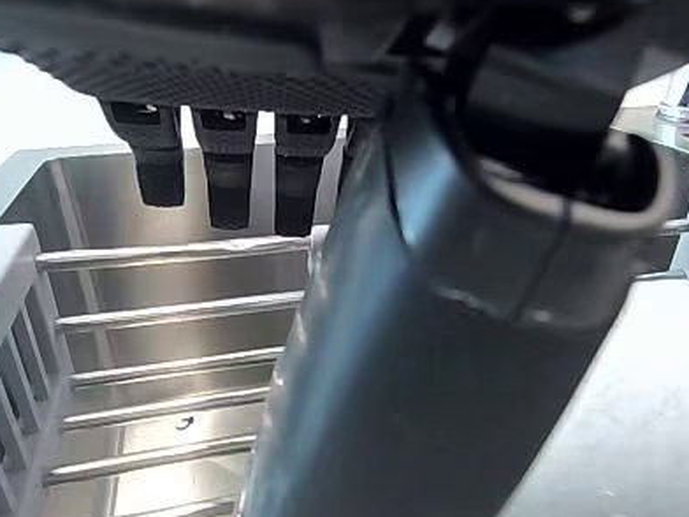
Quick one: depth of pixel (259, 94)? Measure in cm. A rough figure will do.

Around 8 centimeters

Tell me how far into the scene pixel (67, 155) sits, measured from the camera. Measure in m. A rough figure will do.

Around 0.34 meters

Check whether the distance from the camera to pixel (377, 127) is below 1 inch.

No

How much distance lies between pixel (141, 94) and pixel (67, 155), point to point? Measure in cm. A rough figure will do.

Around 30 centimeters

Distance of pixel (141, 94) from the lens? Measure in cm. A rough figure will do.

Around 8 centimeters

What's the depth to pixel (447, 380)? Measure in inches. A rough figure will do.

Around 2 inches

